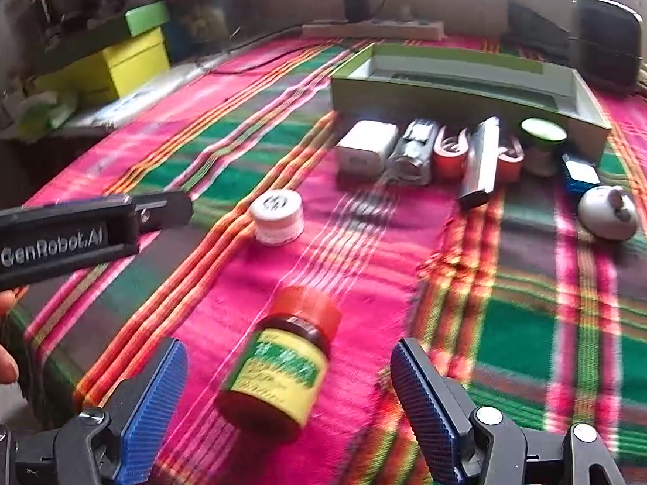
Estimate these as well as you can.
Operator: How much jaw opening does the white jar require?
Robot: Approx. 1 inch.
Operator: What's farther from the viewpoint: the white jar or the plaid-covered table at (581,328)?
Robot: The white jar.
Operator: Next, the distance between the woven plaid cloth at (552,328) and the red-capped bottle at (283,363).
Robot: Approx. 5 inches.
